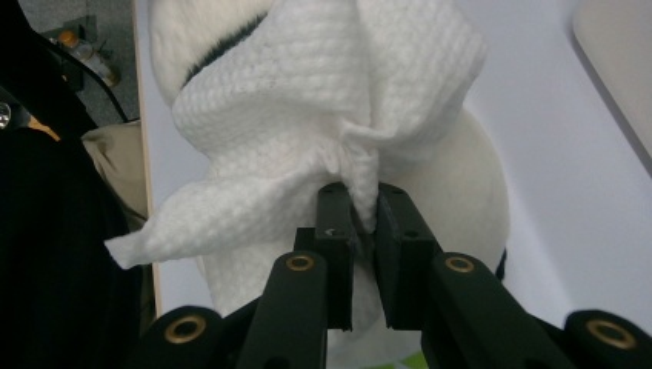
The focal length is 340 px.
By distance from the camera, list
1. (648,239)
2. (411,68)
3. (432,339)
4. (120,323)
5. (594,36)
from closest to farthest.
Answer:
(432,339) → (411,68) → (648,239) → (594,36) → (120,323)

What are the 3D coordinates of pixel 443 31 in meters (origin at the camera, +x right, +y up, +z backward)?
(0.033, 0.043, -0.094)

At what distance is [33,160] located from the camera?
0.300 meters

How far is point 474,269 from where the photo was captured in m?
0.067

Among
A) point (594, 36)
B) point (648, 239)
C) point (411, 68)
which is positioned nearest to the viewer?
point (411, 68)

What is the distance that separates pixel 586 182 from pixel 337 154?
199 millimetres

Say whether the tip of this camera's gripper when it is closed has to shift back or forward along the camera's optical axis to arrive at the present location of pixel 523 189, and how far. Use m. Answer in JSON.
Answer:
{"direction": "forward", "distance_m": 0.103}

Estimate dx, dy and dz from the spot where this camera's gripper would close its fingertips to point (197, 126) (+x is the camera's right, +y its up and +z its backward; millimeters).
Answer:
(-53, 26, -2)

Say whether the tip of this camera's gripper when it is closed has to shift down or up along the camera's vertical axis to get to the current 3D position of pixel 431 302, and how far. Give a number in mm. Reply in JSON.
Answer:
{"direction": "down", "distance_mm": 18}

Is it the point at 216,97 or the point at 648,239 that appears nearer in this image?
the point at 216,97

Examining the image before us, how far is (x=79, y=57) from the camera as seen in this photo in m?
1.002

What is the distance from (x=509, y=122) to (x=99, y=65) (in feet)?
4.104

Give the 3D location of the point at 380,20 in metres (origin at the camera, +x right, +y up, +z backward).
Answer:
(0.015, 0.046, -0.093)

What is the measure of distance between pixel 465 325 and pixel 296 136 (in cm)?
7.2

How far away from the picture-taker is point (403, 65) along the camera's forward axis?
92 millimetres

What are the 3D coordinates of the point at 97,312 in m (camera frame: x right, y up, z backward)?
(-0.197, -0.111, -0.286)

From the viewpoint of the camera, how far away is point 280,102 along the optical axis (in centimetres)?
9.4

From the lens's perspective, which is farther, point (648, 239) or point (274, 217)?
point (648, 239)

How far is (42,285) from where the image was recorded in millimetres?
266

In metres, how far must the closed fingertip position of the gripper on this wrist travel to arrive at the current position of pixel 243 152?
0.042

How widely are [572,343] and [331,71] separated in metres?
0.076

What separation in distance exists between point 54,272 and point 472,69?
0.336 meters

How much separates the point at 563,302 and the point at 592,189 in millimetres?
76

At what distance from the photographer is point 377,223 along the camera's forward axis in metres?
0.095

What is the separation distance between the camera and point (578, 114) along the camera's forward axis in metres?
0.232

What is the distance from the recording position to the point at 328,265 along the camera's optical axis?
76 millimetres

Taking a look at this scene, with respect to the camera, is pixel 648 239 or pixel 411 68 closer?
pixel 411 68
